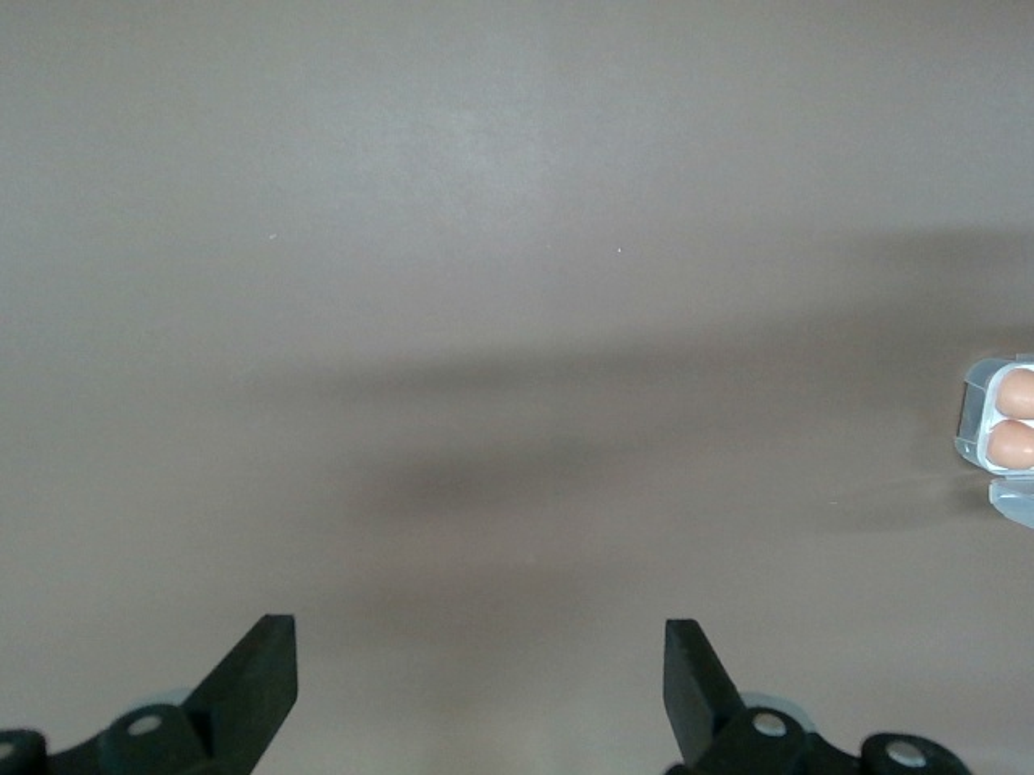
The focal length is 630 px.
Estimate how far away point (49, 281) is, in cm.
48.7
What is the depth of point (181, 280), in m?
0.493
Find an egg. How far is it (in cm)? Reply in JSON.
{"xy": [1010, 443], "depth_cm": 52.7}
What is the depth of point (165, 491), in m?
0.532
